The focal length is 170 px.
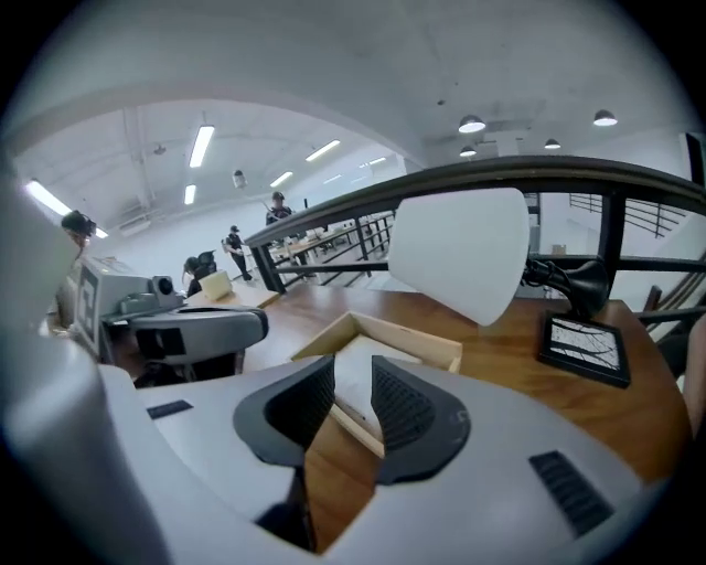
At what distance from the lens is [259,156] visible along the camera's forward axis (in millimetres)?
3431

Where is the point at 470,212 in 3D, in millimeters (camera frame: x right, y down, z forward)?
(143, -82, 177)

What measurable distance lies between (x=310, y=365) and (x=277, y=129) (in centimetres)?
454.1

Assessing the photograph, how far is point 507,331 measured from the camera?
0.209 metres

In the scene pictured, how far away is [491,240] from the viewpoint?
0.522 feet

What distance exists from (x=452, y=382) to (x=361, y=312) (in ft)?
1.069

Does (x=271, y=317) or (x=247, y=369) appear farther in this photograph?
(x=271, y=317)

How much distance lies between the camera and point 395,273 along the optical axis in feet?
0.916

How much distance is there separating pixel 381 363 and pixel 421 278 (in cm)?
17.7

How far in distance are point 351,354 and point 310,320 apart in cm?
22.5

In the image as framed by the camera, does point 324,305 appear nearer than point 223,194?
Yes

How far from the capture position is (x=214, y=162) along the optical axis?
9.159 feet

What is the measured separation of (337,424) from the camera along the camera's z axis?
168 millimetres

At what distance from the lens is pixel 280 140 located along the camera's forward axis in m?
3.157

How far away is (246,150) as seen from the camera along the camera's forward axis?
2982 millimetres

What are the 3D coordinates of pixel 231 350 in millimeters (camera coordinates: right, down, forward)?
(-86, 50, 96)

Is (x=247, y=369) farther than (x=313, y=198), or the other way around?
(x=313, y=198)
